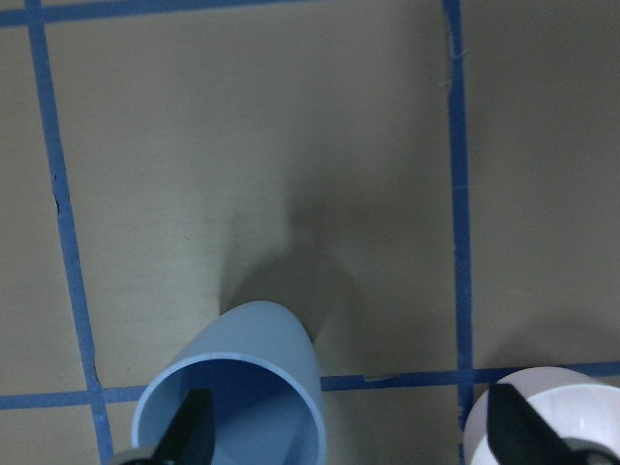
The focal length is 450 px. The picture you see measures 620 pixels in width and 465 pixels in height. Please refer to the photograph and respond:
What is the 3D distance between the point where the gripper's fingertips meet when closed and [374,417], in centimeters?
14.6

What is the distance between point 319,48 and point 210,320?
17.6 cm

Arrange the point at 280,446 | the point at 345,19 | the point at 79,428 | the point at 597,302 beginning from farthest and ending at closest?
the point at 79,428 → the point at 597,302 → the point at 345,19 → the point at 280,446

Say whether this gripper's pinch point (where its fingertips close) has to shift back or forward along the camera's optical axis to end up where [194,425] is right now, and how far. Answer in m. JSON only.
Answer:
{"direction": "back", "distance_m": 0.038}

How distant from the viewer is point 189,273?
278 millimetres

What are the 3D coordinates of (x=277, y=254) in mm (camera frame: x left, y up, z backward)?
(21, -12, -275)

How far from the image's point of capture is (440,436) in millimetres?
291

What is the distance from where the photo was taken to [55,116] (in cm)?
26.5

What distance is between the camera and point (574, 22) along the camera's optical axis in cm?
25.0

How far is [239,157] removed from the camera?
266 millimetres

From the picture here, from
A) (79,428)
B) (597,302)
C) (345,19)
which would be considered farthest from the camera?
(79,428)

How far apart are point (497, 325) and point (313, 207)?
0.135 meters

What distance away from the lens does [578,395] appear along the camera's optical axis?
242 millimetres

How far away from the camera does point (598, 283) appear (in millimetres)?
273

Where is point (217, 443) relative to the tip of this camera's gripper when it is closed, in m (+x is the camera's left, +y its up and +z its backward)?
(0.061, -0.050, -0.070)

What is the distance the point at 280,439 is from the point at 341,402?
0.218 feet

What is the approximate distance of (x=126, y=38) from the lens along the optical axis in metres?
0.257

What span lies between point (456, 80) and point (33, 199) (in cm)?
26.1

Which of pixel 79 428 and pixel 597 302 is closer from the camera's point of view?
pixel 597 302

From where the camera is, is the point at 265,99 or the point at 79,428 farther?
the point at 79,428

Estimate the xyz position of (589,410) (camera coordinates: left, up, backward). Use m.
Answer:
(-0.153, -0.097, -0.247)

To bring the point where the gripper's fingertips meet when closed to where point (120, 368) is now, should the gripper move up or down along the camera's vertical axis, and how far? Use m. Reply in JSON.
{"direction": "down", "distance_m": 0.029}

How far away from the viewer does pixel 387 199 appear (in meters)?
0.268

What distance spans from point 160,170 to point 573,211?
0.248 meters

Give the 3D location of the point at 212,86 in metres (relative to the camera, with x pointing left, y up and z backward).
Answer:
(0.058, 0.086, -0.260)

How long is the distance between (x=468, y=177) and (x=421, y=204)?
0.102ft

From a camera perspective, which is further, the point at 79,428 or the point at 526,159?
the point at 79,428
